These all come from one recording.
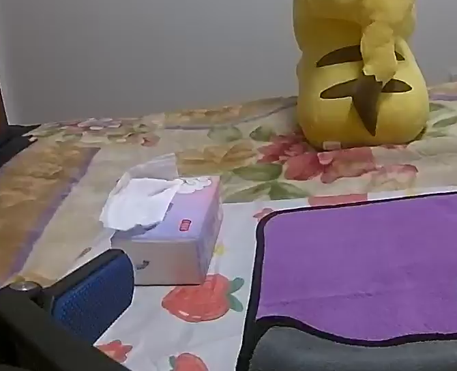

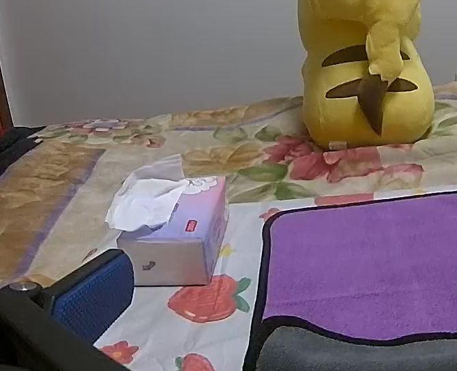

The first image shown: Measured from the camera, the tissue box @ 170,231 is 49.0cm away.
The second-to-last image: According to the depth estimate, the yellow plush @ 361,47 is 75.6cm from the camera.
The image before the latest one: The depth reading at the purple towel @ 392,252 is 49.6cm.
